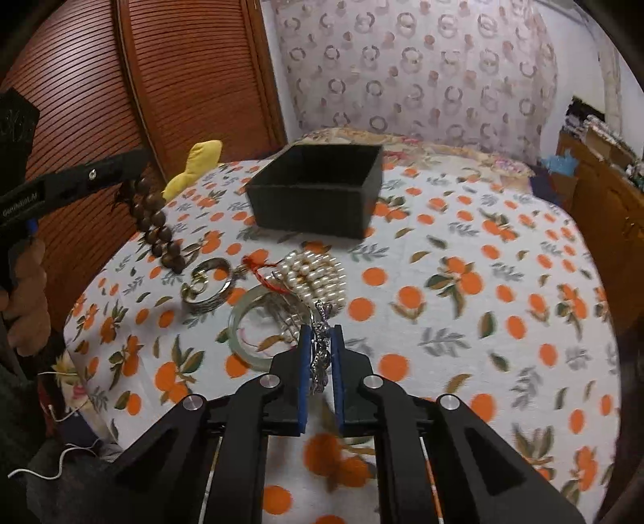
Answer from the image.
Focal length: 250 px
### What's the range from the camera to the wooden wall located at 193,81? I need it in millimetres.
Approximately 694mm

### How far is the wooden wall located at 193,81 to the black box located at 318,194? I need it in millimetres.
Approximately 1005mm

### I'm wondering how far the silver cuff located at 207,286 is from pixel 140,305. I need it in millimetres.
Approximately 96mm

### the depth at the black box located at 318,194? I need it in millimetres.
Approximately 219mm

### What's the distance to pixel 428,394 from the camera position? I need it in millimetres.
Approximately 137mm

